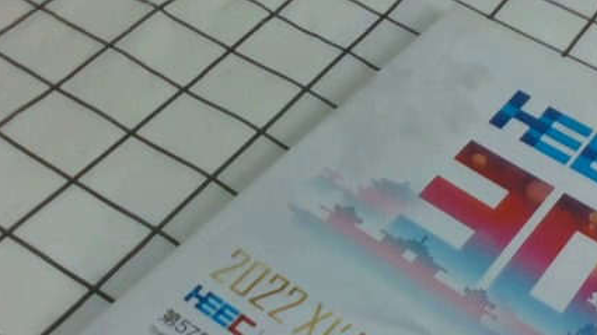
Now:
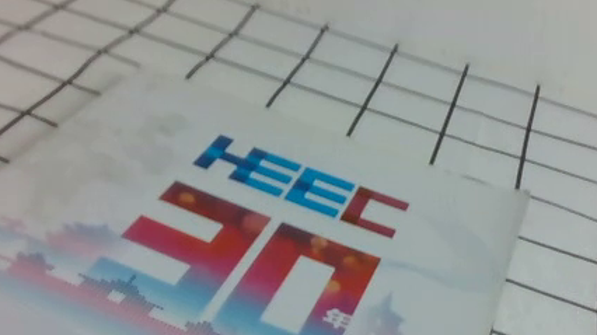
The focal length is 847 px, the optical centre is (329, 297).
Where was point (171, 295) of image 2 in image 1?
[455, 259]
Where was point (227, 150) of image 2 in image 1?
[523, 108]
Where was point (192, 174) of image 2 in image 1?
[487, 133]
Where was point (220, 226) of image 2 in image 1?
[506, 192]
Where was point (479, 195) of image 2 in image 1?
out of view
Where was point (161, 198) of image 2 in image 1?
[456, 158]
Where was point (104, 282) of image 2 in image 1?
[401, 240]
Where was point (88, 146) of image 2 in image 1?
[399, 96]
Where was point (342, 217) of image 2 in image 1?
out of view
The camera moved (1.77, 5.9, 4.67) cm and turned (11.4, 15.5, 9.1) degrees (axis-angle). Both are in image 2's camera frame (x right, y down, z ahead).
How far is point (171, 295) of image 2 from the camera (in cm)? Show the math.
Match in image 1: (455, 259)
Lens distortion: small
With the camera's turn undone = (455, 259) rotated by (-11.4, -15.5, -9.1) degrees = (231, 428)
Disparity in y = 428 − 295 = 133 px
Pixels from centre = 428 − 297 = 131 px
Depth = (focal length × move down − pixels from centre × move ahead) / disparity = (847 × 5.9 − 131 × 4.67) / 133 = (4997.3 − 611.77) / 133 = 4385.53 / 133 = 33.0 cm
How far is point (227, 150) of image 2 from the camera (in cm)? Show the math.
Match in image 1: (523, 108)
Lens distortion: small
With the camera's turn undone = (523, 108) rotated by (-11.4, -15.5, -9.1) degrees = (271, 273)
Disparity in y = 273 − 150 = 123 px
Pixels from centre = 273 − 297 = -24 px
Depth = (focal length × move down − pixels from centre × move ahead) / disparity = (847 × 5.9 − (-24) × 4.67) / 123 = (4997.3 − (-112.08)) / 123 = 5109.38 / 123 = 41.5 cm
